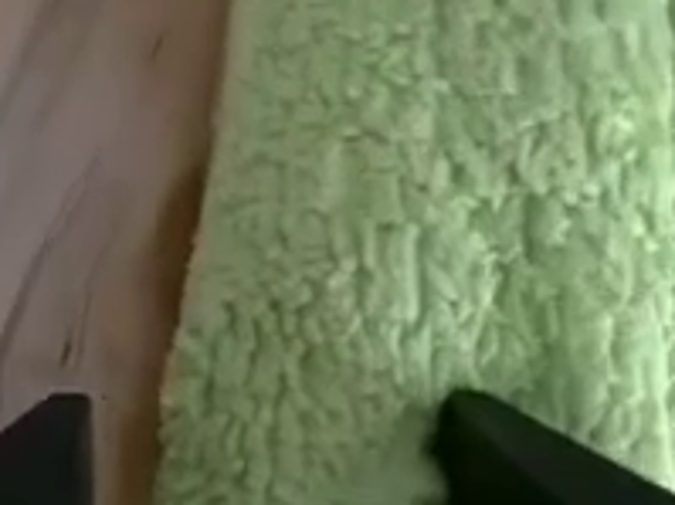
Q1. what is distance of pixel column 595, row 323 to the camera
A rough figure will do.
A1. Somewhere near 10 cm.

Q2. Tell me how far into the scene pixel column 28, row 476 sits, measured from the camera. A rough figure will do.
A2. Somewhere near 8 cm.

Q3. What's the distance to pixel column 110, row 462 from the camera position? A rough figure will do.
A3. 10 cm from the camera.

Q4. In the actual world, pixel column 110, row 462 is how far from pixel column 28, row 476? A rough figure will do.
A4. Somewhere around 2 cm.

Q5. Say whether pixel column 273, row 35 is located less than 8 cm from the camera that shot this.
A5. no

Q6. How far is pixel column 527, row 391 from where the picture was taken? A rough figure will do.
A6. Depth: 10 cm.

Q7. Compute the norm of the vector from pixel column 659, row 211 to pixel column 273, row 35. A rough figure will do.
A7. About 4 cm, straight-line.

